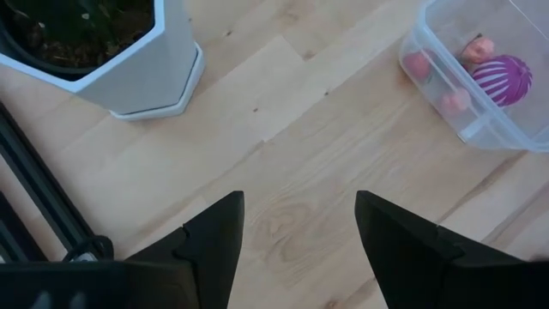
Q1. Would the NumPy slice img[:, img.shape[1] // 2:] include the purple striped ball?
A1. Yes

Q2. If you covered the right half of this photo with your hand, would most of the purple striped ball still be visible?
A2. No

